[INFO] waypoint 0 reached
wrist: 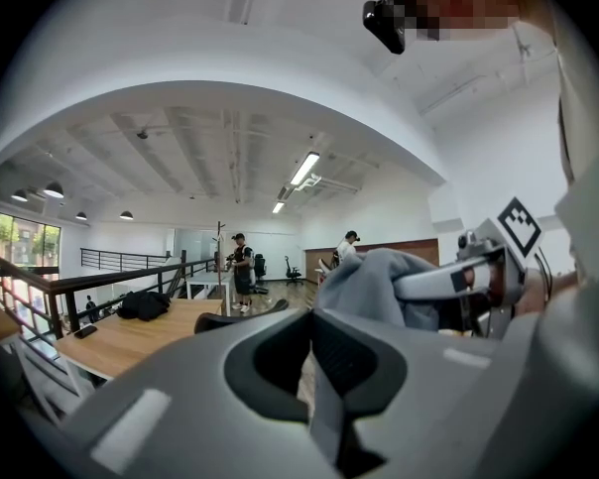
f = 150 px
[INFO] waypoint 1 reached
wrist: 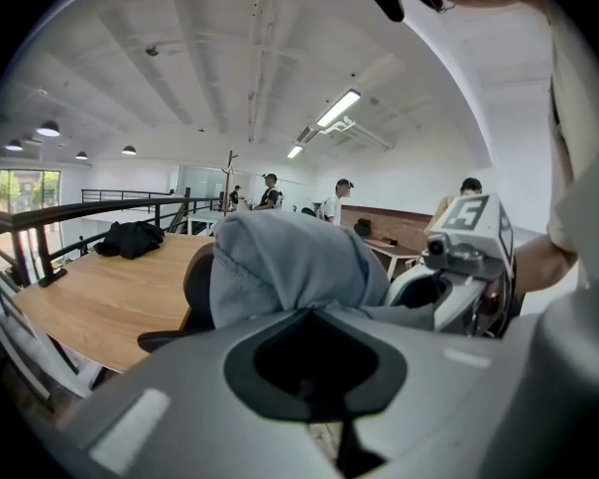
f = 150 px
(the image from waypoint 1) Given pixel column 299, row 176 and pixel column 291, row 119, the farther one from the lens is pixel column 299, row 176.
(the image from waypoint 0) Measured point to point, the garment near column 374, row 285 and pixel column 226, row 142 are 373 cm apart.
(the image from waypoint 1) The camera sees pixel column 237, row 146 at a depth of 516 cm.
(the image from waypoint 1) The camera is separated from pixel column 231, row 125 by 428 cm.
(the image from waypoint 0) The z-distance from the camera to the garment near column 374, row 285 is 14 cm.
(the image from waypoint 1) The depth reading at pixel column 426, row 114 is 166 cm.
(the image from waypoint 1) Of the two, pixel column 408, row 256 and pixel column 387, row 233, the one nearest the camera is pixel column 408, row 256.
